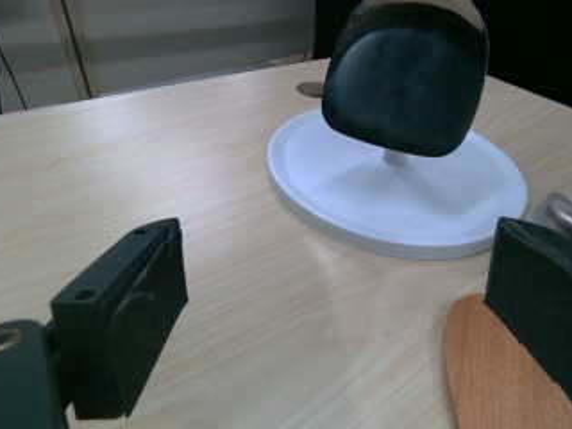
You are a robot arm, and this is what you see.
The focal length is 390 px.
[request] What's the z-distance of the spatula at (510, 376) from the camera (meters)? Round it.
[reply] 0.18
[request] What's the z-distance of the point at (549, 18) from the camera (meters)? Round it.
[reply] 0.96
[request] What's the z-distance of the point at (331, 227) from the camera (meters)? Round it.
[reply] 0.25
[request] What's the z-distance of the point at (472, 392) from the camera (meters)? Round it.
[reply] 0.17
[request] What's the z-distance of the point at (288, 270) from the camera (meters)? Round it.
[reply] 0.23
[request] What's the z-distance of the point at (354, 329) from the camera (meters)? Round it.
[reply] 0.20
